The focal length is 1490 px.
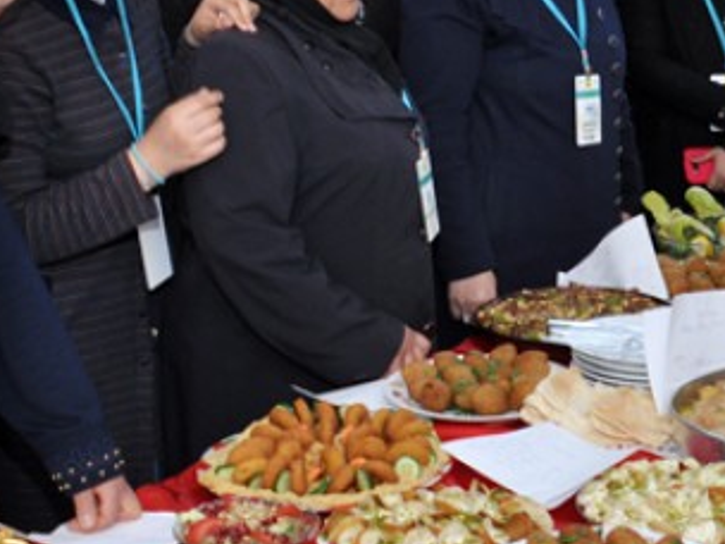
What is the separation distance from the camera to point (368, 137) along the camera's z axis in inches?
88.3

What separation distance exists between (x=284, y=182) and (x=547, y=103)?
2.84 ft

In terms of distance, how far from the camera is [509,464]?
5.84 ft

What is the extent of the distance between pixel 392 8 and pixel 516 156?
529 millimetres

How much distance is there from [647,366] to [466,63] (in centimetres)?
98

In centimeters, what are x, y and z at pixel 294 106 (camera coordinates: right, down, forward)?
(-10, -24, 219)

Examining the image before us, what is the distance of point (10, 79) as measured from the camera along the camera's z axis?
2218 millimetres

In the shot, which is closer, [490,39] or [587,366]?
[587,366]

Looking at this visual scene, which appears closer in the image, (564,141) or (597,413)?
(597,413)

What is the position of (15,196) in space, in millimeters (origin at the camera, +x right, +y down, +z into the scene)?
(-494, -109, 2197)

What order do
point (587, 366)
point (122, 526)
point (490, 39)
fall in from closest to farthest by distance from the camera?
point (122, 526)
point (587, 366)
point (490, 39)

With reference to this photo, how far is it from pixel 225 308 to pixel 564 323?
0.51 m

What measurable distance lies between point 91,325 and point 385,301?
1.44 feet

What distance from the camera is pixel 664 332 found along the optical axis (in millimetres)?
1895

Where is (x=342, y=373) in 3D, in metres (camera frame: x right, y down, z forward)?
(-0.03, 0.15, 2.17)

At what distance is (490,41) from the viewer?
2834 mm

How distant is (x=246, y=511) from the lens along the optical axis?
1618 millimetres

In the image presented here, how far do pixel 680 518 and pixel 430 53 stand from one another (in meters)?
1.38

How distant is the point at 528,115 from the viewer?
9.42 ft

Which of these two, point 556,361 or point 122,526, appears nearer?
point 122,526

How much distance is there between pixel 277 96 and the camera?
2169 millimetres

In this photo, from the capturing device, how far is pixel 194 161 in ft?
6.81

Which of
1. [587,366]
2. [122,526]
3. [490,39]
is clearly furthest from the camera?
[490,39]
